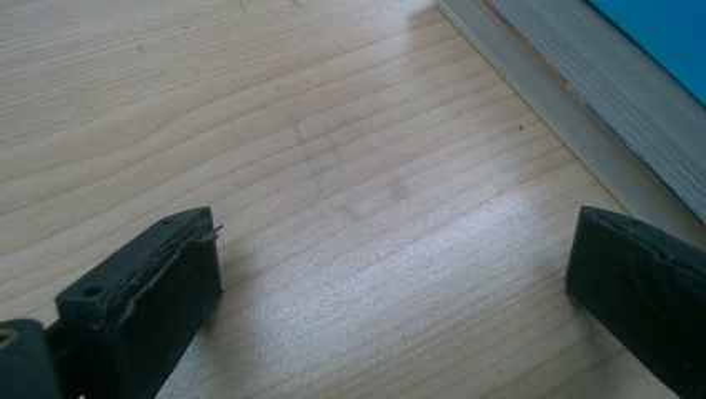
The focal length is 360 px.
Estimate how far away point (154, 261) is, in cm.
6.4
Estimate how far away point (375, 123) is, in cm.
12.1
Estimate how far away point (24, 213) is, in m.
0.11
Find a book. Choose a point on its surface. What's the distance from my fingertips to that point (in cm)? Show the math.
Where the fingertips would meet: pixel (384, 223), depth ~ 11.4 cm
Book: pixel (623, 115), depth ~ 9.3 cm
Forward = object depth - fingertip depth = 9.3 - 11.4 = -2.1 cm
Right of the fingertips ~ 6.1 cm
Down from the fingertips ~ -2.9 cm
Straight-line distance = sqrt(forward**2 + right**2 + down**2) = sqrt((-2.1)**2 + 6.1**2 + (-2.9)**2) = 7.1 cm
